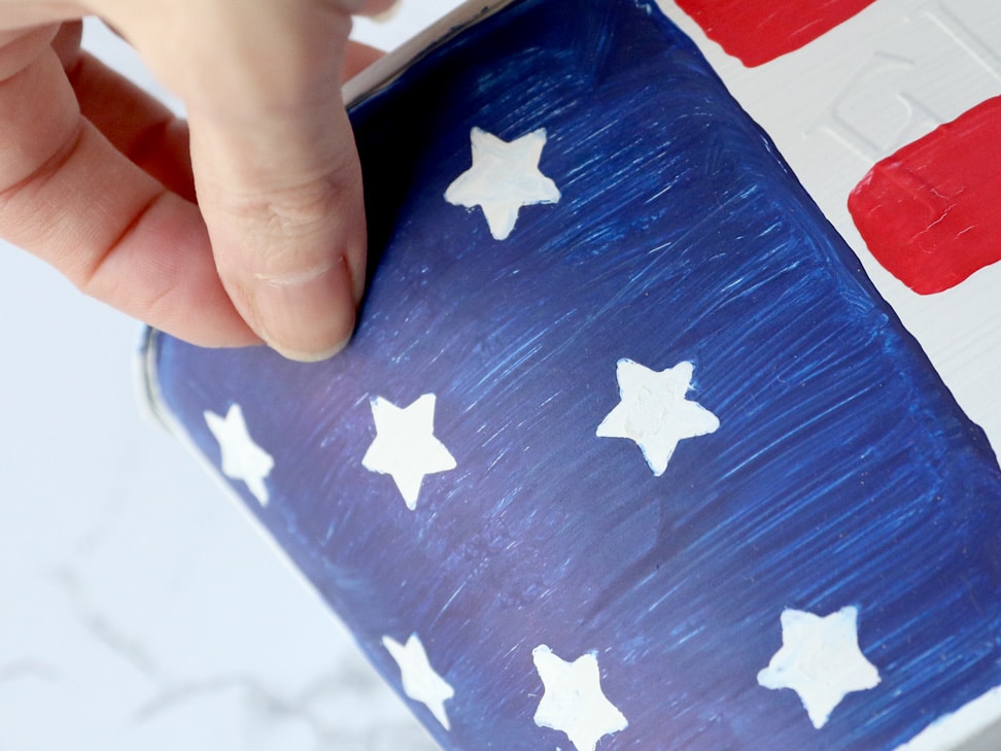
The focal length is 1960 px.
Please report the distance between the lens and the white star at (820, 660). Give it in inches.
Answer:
Maybe 11.3 in.
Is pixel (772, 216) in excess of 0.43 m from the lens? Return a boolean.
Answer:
false
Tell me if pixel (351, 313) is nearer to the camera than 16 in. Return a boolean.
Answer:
true
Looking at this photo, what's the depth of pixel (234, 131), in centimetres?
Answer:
Pixel (234, 131) sits about 28.8 cm away.
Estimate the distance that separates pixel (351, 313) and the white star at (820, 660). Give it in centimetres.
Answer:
Somewhere around 9.4 cm.
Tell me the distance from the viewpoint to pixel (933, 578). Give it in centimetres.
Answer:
28.7 cm or so.
